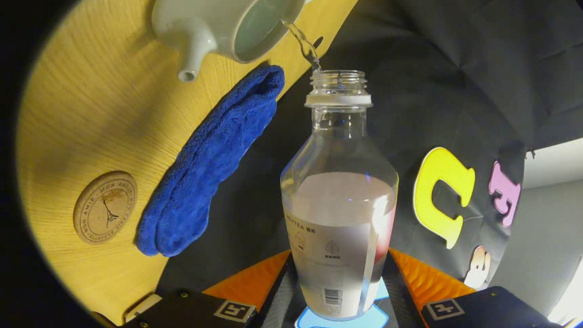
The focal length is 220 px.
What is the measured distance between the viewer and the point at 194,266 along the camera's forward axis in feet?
1.51

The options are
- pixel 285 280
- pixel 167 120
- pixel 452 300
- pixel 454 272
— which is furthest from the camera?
pixel 454 272

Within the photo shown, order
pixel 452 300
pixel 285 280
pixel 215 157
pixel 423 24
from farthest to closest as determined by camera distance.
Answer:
pixel 423 24 → pixel 215 157 → pixel 285 280 → pixel 452 300

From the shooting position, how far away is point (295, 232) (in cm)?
9.8

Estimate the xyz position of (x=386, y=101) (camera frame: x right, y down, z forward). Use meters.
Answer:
(0.237, -0.182, 0.495)

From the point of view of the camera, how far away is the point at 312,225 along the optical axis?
0.285 feet

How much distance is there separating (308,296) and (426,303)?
8.9cm

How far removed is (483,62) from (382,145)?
42.7 centimetres

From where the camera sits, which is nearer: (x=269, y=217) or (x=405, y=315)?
(x=405, y=315)

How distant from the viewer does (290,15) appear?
0.13 meters

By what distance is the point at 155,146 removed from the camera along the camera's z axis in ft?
0.70

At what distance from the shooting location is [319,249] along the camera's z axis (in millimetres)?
91

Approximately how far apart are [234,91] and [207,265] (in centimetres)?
45.9

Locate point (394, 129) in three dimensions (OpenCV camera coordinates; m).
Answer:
(0.264, -0.103, 0.507)

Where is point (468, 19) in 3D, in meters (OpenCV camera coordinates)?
(0.469, -0.481, 0.322)

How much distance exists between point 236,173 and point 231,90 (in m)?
0.28

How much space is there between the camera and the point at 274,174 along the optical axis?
55.5 centimetres

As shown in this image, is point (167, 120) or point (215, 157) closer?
point (167, 120)

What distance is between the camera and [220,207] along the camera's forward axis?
51.4cm

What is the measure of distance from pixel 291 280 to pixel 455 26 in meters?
0.71

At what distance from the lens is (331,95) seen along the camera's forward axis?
0.09 metres

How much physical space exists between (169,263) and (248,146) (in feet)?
1.36

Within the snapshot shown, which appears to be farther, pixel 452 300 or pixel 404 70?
pixel 404 70
